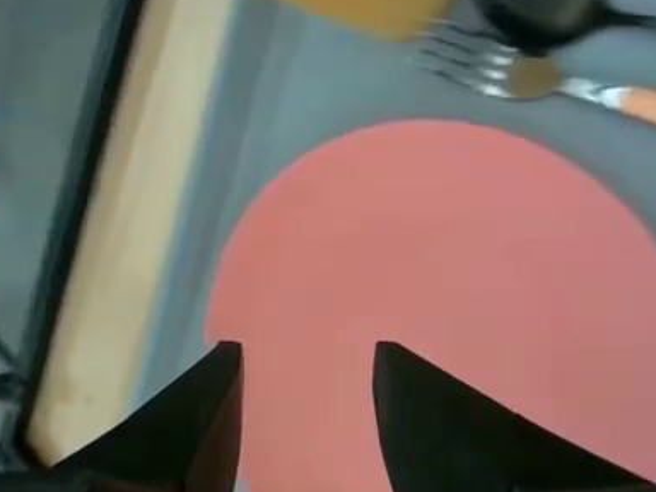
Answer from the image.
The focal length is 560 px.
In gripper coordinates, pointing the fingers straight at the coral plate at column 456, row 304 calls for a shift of 8.8cm to the right and 5.2cm down.
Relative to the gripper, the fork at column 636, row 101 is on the right.
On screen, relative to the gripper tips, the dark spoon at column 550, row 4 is higher.
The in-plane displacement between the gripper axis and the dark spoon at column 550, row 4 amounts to 11.6cm to the right and 8.4cm up.
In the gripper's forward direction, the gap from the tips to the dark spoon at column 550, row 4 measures 16.5cm.
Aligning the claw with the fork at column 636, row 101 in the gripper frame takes 14.2cm to the right and 4.5cm up.
